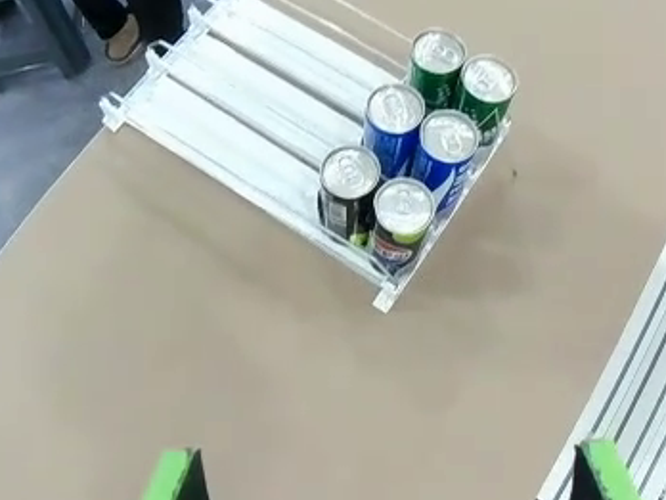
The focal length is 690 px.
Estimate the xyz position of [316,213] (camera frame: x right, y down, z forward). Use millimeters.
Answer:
(-17, -37, 699)

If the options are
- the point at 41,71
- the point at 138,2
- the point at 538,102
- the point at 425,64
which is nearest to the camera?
the point at 425,64

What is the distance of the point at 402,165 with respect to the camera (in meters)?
0.635

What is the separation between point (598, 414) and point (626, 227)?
0.759ft

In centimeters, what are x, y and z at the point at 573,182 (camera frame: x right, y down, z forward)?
(26.2, -7.4, 72.1)

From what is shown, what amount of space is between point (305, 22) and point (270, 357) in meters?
0.397

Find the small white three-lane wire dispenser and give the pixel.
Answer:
(245, 96)

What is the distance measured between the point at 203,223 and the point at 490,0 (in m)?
0.444

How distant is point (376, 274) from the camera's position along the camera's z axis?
670 millimetres

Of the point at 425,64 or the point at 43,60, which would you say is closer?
the point at 425,64

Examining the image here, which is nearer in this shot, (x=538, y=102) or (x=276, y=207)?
(x=276, y=207)

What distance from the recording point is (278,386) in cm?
64.8

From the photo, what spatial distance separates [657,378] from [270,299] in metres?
0.487

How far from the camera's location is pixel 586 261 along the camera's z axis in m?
0.692

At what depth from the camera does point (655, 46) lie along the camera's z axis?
79.0 cm

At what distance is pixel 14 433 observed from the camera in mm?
626

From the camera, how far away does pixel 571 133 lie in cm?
74.3

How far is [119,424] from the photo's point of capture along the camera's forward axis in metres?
0.633
